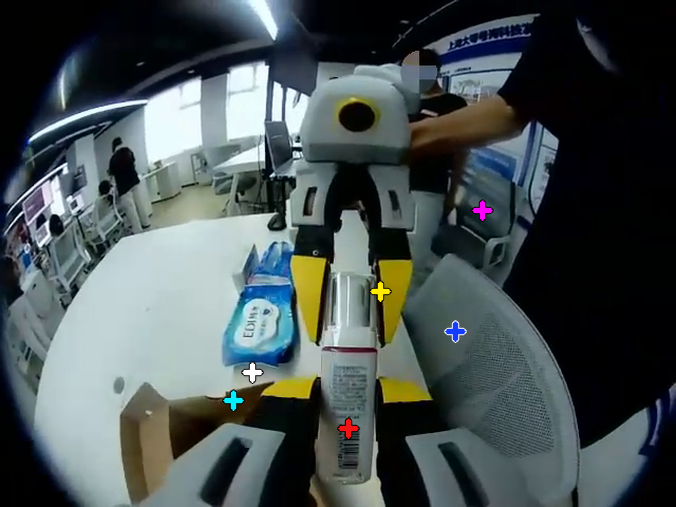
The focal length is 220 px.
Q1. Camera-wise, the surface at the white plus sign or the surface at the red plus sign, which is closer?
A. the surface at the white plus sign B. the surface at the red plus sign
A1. B. the surface at the red plus sign

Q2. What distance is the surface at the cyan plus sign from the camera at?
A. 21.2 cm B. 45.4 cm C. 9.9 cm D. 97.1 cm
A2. A. 21.2 cm

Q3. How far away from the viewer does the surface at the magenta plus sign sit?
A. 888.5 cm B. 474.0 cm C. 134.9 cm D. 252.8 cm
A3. C. 134.9 cm

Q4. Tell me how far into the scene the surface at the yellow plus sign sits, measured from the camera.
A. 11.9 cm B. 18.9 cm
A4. A. 11.9 cm

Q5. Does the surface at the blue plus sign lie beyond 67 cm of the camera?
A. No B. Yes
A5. A. No

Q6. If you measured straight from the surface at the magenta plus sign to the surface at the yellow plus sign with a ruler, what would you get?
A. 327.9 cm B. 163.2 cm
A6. B. 163.2 cm

